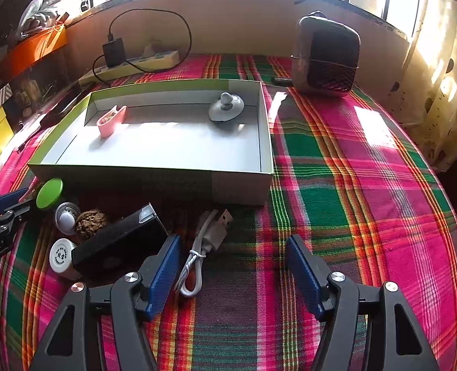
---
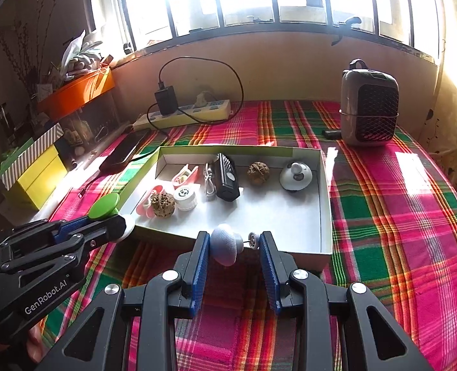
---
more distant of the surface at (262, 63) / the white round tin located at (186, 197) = the surface at (262, 63)
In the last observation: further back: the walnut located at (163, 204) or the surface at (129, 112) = the surface at (129, 112)
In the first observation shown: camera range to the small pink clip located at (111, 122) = 19.2 centimetres
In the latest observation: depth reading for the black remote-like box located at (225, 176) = 23.1 centimetres
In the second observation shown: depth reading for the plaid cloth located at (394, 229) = 16.0 centimetres
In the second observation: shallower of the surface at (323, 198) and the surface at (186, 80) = the surface at (323, 198)
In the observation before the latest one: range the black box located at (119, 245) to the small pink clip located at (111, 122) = 16.2 centimetres
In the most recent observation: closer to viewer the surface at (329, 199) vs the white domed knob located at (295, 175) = the surface at (329, 199)
